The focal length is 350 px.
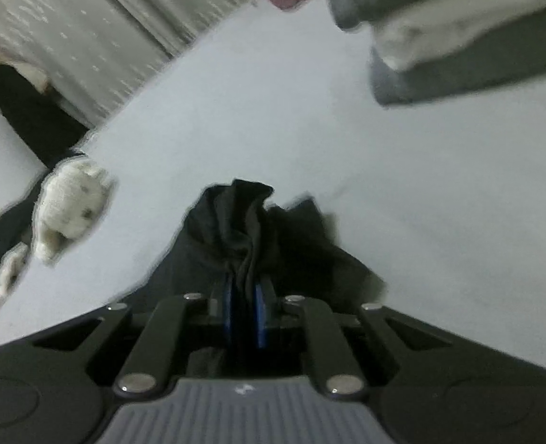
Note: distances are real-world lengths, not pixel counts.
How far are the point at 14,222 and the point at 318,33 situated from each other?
0.98m

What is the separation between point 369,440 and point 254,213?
117 millimetres

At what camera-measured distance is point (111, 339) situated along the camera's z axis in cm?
7.3

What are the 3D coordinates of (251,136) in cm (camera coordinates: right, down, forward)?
(-2.4, -9.7, 39.6)

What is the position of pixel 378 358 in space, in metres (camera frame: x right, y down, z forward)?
(0.024, 0.031, 0.074)

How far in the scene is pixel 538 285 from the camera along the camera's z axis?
0.412 feet

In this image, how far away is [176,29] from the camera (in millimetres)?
2033

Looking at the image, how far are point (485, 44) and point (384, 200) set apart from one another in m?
0.13

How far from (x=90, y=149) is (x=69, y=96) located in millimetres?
1474

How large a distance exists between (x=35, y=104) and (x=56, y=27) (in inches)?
22.94

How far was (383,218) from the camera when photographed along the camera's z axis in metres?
0.21

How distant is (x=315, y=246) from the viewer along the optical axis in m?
0.18

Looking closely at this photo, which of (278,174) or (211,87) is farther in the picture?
(211,87)

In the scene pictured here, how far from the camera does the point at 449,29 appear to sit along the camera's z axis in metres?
0.19

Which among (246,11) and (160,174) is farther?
(246,11)

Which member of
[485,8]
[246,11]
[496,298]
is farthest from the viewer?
[246,11]

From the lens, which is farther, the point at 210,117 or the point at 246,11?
the point at 246,11

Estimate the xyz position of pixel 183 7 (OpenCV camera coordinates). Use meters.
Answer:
(-0.559, -1.386, 1.947)

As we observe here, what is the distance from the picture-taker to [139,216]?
0.46 m

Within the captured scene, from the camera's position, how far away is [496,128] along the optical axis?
187 mm

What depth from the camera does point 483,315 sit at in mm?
138

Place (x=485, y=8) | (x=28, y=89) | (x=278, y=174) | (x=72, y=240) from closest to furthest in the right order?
(x=485, y=8)
(x=278, y=174)
(x=72, y=240)
(x=28, y=89)

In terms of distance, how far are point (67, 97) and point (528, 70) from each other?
9.220 feet
